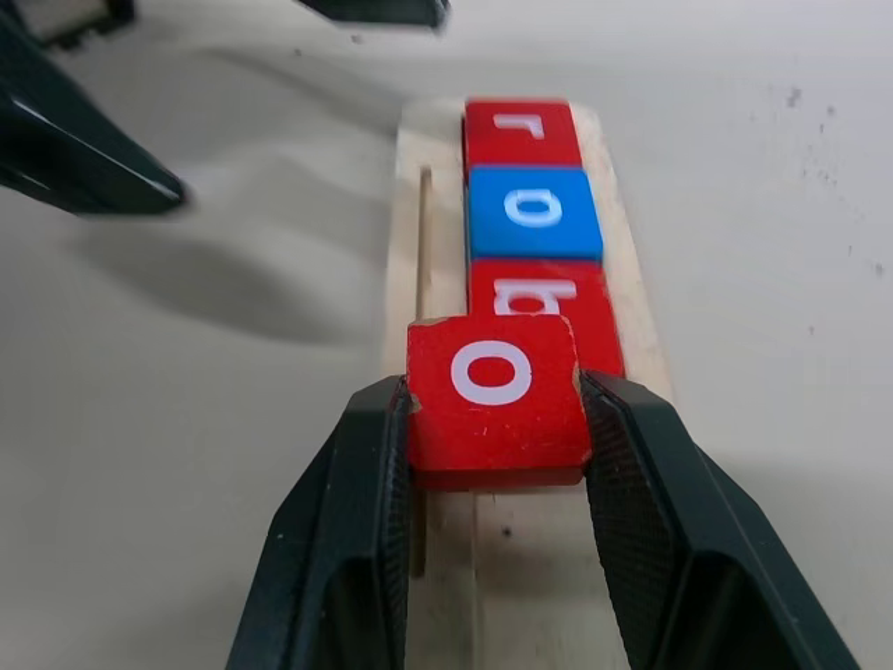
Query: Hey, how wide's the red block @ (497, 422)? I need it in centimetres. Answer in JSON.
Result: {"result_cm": 2.7}
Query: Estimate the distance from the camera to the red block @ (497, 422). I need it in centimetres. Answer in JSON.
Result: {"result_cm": 8.9}
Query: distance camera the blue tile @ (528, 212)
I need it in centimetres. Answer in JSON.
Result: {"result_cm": 13.4}
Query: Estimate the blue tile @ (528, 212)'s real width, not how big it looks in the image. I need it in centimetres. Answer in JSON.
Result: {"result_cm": 3.1}
